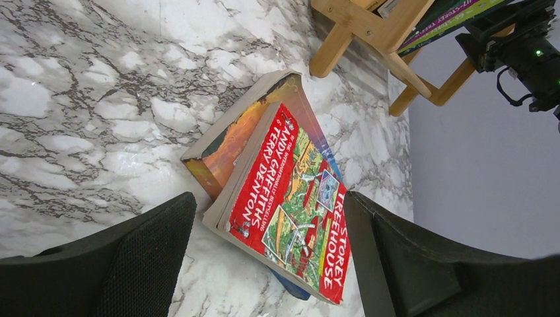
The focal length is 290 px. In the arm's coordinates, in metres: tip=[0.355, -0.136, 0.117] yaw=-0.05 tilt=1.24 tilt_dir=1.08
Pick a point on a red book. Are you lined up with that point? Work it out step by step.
Red book: pixel (291, 211)
Going straight down, the gripper lands at: (160, 200)
Gap right in the image ≈ 0.107 m
Gap up in the image ≈ -0.010 m
Image right, in the arm's axes = (cos(yaw), sin(yaw)) = (cos(-0.05), sin(-0.05)) = (0.999, -0.050)
Image up, in the arm's axes = (-sin(yaw), cos(yaw)) = (0.050, 0.999)
Move = gap right × image right + gap up × image up = 0.107 × (0.999, -0.050) + (-0.010) × (0.050, 0.999) = (0.106, -0.015) m
New position = tip + move = (0.355, -0.136) + (0.106, -0.015) = (0.461, -0.151) m
Length of the move = √(0.106² + (-0.015)²) = 0.107 m
Lined up (within 0.02 m)? 0.107 ≥ 0.02, so no
